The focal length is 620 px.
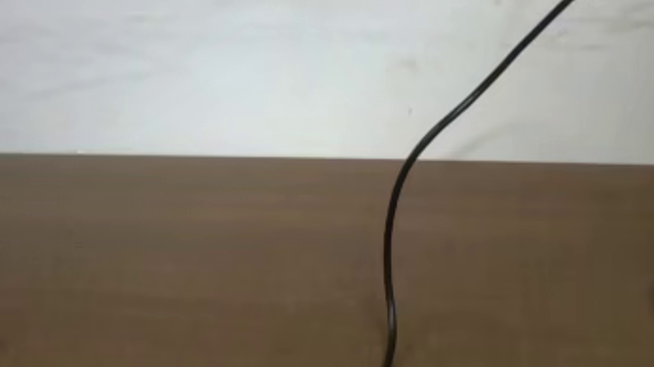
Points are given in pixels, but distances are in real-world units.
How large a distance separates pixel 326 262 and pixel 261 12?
0.27m

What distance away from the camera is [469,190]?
55.7 cm

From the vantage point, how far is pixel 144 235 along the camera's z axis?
532 mm

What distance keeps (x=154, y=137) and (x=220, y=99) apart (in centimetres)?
9.6

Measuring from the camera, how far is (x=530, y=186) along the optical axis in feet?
1.82

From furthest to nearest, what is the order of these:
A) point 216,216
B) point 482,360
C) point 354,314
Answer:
point 216,216
point 354,314
point 482,360

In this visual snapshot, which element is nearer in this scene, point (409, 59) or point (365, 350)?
point (365, 350)

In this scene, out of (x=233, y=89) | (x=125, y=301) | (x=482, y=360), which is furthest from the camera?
(x=233, y=89)

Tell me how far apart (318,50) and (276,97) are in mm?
68

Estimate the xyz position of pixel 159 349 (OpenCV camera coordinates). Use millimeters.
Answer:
(-105, 105, 391)

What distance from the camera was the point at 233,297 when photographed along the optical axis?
43.5 cm

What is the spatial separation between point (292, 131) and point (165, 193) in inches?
5.63

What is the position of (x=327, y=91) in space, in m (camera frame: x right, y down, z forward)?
(0.002, -0.091, 0.625)

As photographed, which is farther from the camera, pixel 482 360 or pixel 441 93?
pixel 441 93

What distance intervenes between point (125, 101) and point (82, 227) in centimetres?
18.0

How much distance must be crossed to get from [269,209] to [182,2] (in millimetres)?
227

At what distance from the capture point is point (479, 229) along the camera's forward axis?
0.49 metres

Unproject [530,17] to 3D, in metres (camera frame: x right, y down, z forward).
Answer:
(0.184, -0.149, 0.550)

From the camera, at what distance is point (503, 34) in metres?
0.56

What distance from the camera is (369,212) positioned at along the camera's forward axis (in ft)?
1.76

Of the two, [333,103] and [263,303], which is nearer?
[263,303]

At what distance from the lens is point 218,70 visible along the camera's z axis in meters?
0.65

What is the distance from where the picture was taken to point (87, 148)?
72.4 cm
